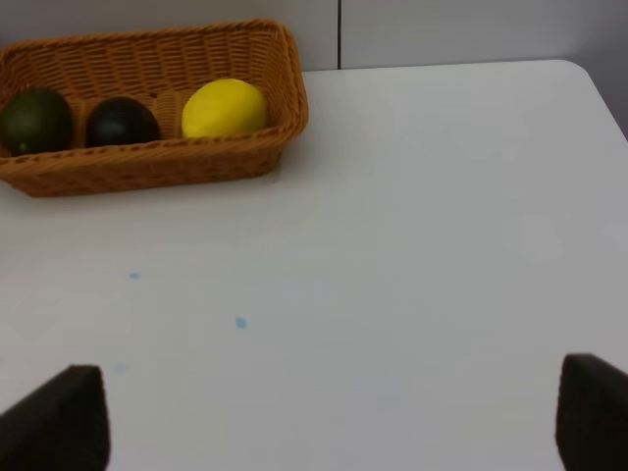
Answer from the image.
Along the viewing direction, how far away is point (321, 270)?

It's about 48.2 cm away.

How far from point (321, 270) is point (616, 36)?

Looks like 43.9 cm.

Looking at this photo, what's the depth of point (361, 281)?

Point (361, 281) sits about 47.2 cm away.

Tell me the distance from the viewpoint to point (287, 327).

It's roughly 44.6 cm from the lens.

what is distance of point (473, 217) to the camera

51.5 cm or so.

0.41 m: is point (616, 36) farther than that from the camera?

yes

